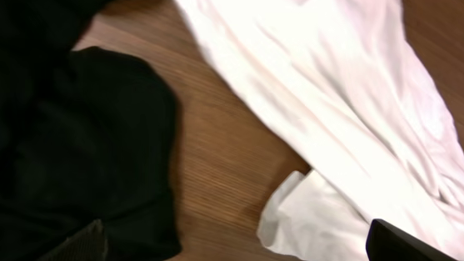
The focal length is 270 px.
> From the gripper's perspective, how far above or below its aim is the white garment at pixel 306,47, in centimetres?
up 3.3 centimetres
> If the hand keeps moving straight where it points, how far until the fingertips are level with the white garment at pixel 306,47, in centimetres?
around 20.8 centimetres
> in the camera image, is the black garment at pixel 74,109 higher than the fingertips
yes
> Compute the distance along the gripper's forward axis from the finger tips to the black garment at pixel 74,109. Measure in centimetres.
around 12.7 centimetres
